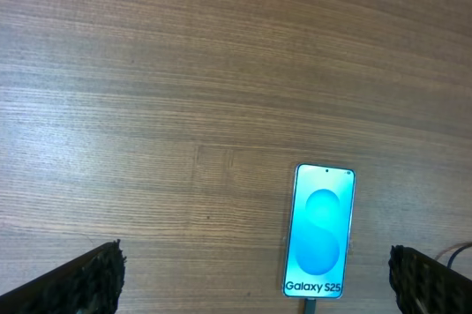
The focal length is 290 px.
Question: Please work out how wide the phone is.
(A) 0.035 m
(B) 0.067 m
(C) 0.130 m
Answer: (B) 0.067 m

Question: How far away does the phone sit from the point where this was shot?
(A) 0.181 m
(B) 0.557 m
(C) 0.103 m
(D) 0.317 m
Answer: (D) 0.317 m

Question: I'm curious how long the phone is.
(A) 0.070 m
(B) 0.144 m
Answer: (B) 0.144 m

